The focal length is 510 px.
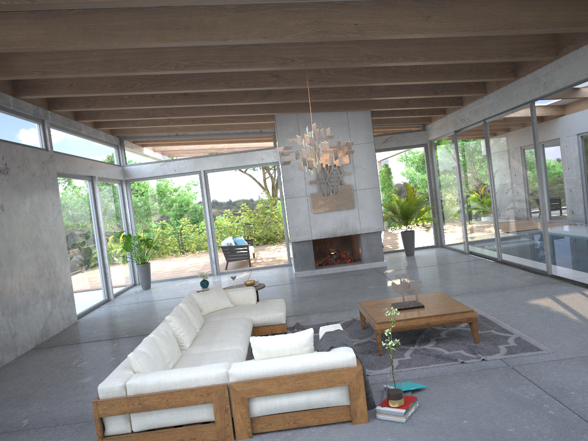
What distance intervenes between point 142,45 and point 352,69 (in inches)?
137

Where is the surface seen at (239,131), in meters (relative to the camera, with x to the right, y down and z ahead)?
(-1.38, -2.26, 12.97)

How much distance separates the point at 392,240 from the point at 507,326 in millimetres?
7575

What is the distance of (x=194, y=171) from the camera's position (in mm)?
12912

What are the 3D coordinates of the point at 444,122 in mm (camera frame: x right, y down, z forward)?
(3430, -2227, 11655)

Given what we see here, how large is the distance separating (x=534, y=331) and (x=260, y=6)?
453 cm

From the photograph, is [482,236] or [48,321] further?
[482,236]

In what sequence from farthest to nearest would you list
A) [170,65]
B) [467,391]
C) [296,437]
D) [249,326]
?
[170,65] → [249,326] → [467,391] → [296,437]

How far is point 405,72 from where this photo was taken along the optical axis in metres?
7.93

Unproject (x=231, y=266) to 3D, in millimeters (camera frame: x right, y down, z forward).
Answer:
(-1609, 1174, 13091)

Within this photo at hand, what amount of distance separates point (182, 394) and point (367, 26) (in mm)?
4174

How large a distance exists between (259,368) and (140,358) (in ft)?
3.17

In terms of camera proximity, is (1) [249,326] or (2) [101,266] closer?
(1) [249,326]

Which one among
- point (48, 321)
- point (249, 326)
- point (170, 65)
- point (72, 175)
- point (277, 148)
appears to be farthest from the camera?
point (72, 175)

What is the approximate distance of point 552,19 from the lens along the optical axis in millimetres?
5613

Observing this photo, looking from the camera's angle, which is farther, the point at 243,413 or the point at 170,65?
the point at 170,65

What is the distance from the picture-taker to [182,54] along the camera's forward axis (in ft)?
21.9

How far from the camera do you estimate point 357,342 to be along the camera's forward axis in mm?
5697

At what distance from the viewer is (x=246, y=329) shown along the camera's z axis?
19.1ft

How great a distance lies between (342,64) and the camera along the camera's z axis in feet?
22.1

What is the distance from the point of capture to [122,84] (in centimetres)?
782

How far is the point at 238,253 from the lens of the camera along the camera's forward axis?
42.9 feet

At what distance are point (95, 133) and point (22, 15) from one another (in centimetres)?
588
